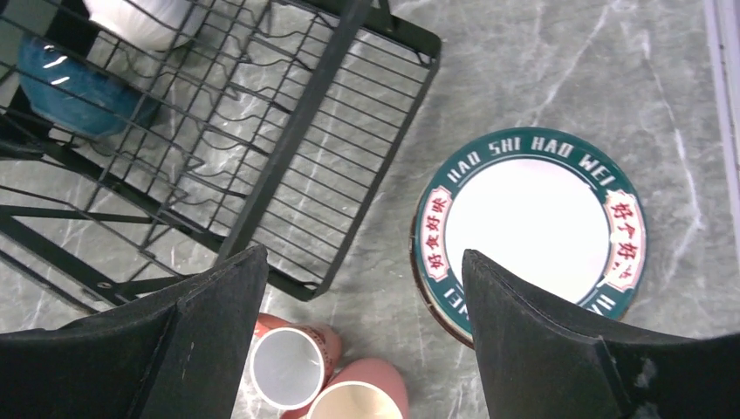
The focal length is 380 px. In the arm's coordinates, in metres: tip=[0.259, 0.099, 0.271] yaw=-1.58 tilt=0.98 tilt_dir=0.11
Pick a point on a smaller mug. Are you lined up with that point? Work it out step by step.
Smaller mug: at (297, 353)
Where the gripper would land, going straight down: (411, 250)
Offset right in the picture ≈ -0.112 m
Offset up in the picture ≈ -0.099 m
Picture right, in the arm's axes = (cos(yaw), sin(yaw)) = (cos(-1.58), sin(-1.58)) = (-0.009, -1.000)
Picture up, in the arm's axes = (-sin(yaw), cos(yaw)) = (1.000, -0.009)
Move = offset right × picture right + offset up × picture up = -0.112 × (-0.009, -1.000) + (-0.099) × (1.000, -0.009) = (-0.098, 0.113) m
Target = tip + move = (0.259, 0.099) + (-0.098, 0.113) = (0.161, 0.212) m
Length of the move = √((-0.098)² + 0.113²) = 0.150 m
Lined up (within 0.02 m)? 0.150 ≥ 0.02, so no
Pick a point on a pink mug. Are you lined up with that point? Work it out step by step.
Pink mug: at (363, 377)
Where the gripper would land, going straight down: (411, 250)
Offset right in the picture ≈ -0.037 m
Offset up in the picture ≈ -0.104 m
Picture right, in the arm's axes = (cos(yaw), sin(yaw)) = (cos(-1.58), sin(-1.58)) = (-0.009, -1.000)
Picture up, in the arm's axes = (-sin(yaw), cos(yaw)) = (1.000, -0.009)
Move = offset right × picture right + offset up × picture up = -0.037 × (-0.009, -1.000) + (-0.104) × (1.000, -0.009) = (-0.104, 0.038) m
Target = tip + move = (0.259, 0.099) + (-0.104, 0.038) = (0.155, 0.137) m
Length of the move = √((-0.104)² + 0.038²) = 0.111 m
Lined up (within 0.02 m)? 0.111 ≥ 0.02, so no
